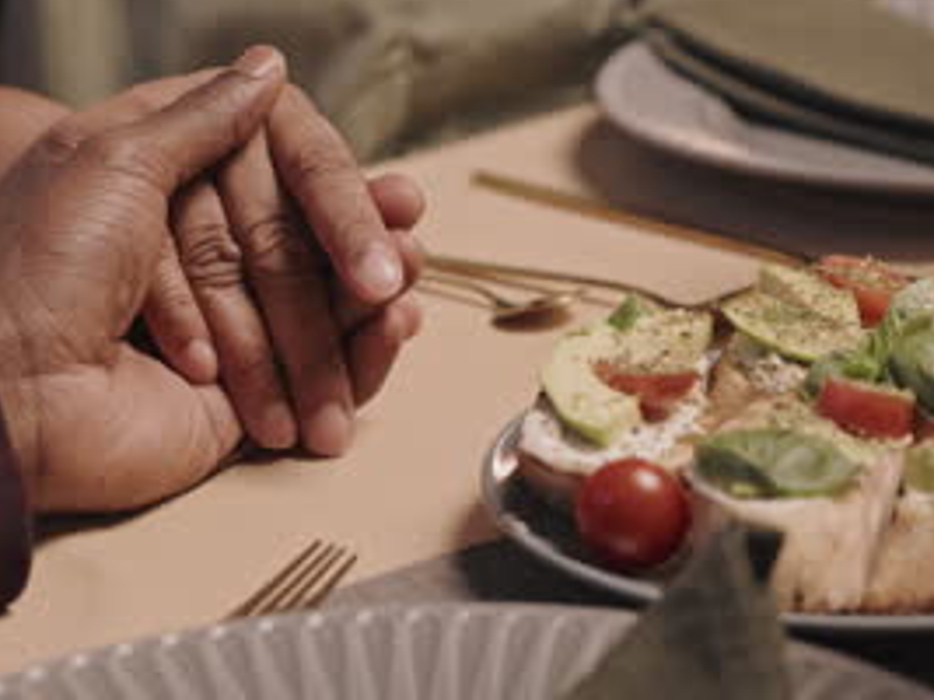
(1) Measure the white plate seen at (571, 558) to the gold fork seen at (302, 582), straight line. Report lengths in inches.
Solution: about 3.4 in
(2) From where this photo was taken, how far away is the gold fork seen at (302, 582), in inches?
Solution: about 35.7 in
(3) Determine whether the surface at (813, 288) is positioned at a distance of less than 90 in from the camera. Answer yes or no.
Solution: yes
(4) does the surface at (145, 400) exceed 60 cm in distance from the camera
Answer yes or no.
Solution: yes
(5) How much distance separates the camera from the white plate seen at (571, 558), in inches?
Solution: about 34.6 in
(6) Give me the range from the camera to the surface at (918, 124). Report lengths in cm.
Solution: about 125.2 cm
